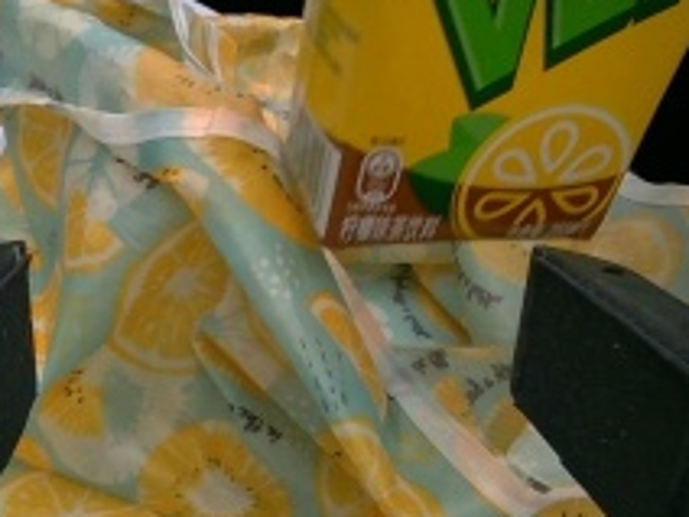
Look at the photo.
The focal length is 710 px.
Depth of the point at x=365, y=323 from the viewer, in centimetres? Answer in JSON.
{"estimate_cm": 17.5}

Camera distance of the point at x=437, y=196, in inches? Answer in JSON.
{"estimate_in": 5.7}

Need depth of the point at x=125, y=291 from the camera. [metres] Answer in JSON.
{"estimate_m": 0.178}

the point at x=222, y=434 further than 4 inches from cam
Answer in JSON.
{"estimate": true}

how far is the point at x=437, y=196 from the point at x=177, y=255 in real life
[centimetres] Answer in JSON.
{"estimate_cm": 6.8}

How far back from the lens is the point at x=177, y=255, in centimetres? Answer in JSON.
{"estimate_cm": 17.5}

